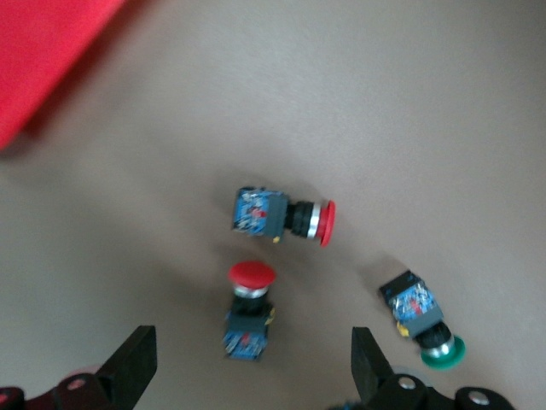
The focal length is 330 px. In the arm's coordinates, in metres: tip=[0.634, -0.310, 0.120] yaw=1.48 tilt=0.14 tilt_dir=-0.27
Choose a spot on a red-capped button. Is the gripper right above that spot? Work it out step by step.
Red-capped button: pixel (251, 273)
Going straight down, the gripper lands at: (267, 246)
Error right in the image: about -0.013 m
Error up in the image: about -0.015 m
Image right, in the arm's axes = (cos(yaw), sin(yaw)) = (cos(1.48), sin(1.48)) = (0.091, 0.996)
Image up, in the arm's axes = (-sin(yaw), cos(yaw)) = (-0.996, 0.091)
Move = error right * image right + error up * image up = -0.013 * (0.091, 0.996) + (-0.015) * (-0.996, 0.091) = (0.014, -0.014) m
New position = tip + move = (0.634, -0.310) + (0.014, -0.014) = (0.648, -0.324) m
Length of the move = sqrt(0.014^2 + (-0.014)^2) = 0.01980 m
Lined up (within 0.02 m)? 0.01980 < 0.02, so yes
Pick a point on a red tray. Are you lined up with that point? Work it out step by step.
Red tray: pixel (44, 33)
Going straight down, the gripper lands at: (267, 246)
Error right in the image: about -0.171 m
Error up in the image: about 0.179 m
Image right, in the arm's axes = (cos(yaw), sin(yaw)) = (cos(1.48), sin(1.48)) = (0.091, 0.996)
Image up, in the arm's axes = (-sin(yaw), cos(yaw)) = (-0.996, 0.091)
Move = error right * image right + error up * image up = -0.171 * (0.091, 0.996) + 0.179 * (-0.996, 0.091) = (-0.194, -0.154) m
New position = tip + move = (0.634, -0.310) + (-0.194, -0.154) = (0.440, -0.464) m
Length of the move = sqrt((-0.194)^2 + (-0.154)^2) = 0.248 m
Lined up (within 0.02 m)? 0.248 >= 0.02, so no
